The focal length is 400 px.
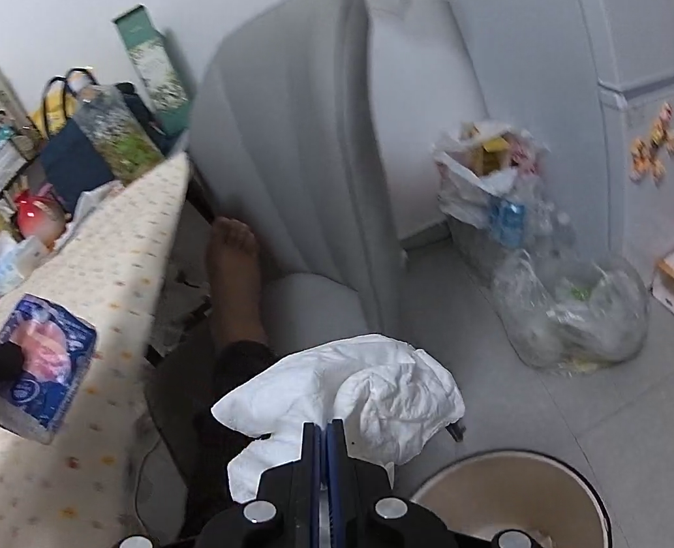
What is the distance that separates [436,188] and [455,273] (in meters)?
0.273

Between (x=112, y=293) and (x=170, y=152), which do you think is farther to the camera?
(x=170, y=152)

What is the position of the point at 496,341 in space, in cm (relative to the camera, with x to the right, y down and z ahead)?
(41.3, 16.4, 96.8)

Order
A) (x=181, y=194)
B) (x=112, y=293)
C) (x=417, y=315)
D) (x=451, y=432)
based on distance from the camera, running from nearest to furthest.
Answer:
(x=112, y=293), (x=181, y=194), (x=451, y=432), (x=417, y=315)

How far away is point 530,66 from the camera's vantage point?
0.746m

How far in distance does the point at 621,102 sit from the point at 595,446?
684 millimetres

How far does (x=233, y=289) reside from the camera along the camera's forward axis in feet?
1.981

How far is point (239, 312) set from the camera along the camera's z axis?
58.9 cm

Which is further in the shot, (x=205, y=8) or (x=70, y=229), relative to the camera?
(x=205, y=8)

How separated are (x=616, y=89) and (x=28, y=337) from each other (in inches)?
33.63

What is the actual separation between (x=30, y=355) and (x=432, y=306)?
1.081 meters

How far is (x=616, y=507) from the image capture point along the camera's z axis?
54.5 centimetres

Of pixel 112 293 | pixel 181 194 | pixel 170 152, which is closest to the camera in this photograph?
pixel 112 293

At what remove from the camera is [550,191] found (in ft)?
3.149

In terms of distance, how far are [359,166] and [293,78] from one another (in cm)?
23.2

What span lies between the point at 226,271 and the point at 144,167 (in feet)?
0.772

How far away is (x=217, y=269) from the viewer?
0.615 m

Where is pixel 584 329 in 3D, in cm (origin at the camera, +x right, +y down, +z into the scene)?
(50.6, 9.5, 70.1)

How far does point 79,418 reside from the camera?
7.96 inches

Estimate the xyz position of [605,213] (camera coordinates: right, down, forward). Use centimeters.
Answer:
(61.0, -16.0, 76.1)

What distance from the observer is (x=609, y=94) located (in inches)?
22.03

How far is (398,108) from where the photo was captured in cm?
106.2

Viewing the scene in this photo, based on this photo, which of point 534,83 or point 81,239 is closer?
point 81,239
